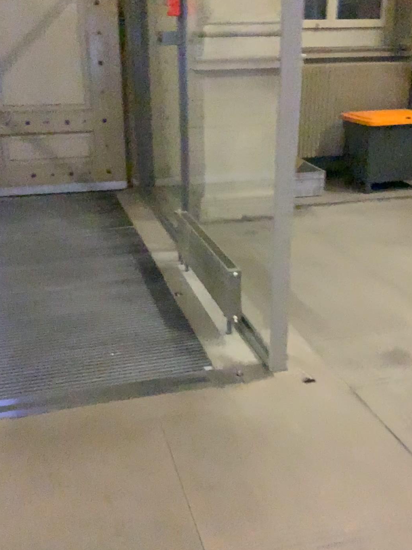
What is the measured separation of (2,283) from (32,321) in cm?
67

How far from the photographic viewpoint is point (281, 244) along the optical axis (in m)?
3.41

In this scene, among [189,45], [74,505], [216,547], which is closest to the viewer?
[216,547]

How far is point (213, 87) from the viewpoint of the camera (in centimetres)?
501

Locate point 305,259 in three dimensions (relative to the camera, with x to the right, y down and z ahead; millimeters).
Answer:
(703, -110, 4475)

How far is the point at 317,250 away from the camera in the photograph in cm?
466

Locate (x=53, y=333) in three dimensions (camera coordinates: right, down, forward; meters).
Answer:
(-0.82, 0.32, 3.41)

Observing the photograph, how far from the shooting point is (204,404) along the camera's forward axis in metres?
2.76

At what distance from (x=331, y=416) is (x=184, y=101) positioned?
2.53 meters

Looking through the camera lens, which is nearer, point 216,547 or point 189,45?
point 216,547

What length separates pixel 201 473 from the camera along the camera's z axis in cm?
232

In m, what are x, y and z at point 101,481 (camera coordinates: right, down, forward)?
(-0.38, 0.75, 2.27)

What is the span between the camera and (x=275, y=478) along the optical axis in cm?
229

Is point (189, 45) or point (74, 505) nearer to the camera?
point (74, 505)

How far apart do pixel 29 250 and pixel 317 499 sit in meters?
3.16

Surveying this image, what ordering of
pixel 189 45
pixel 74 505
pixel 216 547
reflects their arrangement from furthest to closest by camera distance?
pixel 189 45 > pixel 74 505 > pixel 216 547

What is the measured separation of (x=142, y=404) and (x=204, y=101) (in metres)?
2.98

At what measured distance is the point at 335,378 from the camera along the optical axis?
297 centimetres

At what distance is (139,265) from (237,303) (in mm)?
1130

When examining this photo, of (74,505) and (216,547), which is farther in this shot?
(74,505)

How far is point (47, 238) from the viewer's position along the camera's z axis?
4923 mm

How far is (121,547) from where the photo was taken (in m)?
1.98

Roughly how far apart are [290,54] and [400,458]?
3.37 metres
